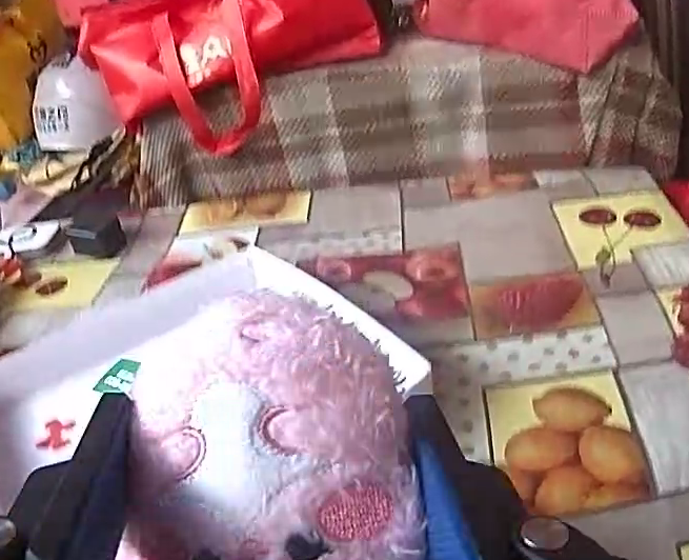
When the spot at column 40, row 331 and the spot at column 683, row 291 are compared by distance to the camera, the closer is the spot at column 683, row 291.
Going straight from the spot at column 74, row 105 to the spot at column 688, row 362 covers nine hundred twenty-one millimetres.
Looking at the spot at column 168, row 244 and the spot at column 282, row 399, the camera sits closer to the spot at column 282, row 399.
